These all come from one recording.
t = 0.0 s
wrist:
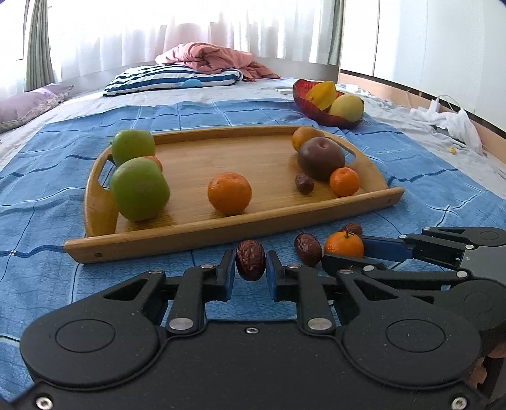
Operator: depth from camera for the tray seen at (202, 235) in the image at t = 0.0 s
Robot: 19.2 centimetres
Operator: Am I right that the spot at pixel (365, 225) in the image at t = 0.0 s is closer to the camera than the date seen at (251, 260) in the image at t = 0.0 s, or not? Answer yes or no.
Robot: No
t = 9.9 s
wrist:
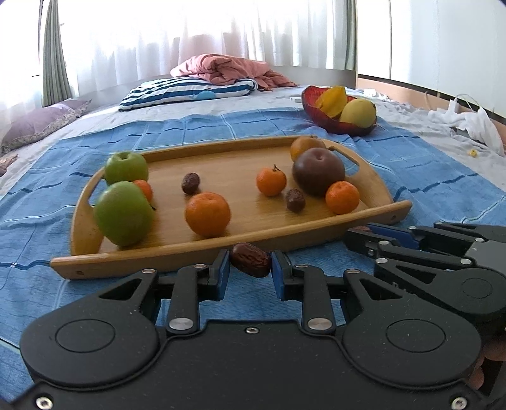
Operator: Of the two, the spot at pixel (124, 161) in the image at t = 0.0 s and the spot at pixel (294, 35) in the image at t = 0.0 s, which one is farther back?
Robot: The spot at pixel (294, 35) in the image at t = 0.0 s
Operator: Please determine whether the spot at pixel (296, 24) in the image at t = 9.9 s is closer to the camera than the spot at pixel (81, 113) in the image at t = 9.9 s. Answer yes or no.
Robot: No
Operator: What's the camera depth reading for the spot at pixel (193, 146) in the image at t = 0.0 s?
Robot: 36.7 centimetres
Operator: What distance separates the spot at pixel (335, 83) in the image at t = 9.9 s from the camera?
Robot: 171.9 centimetres
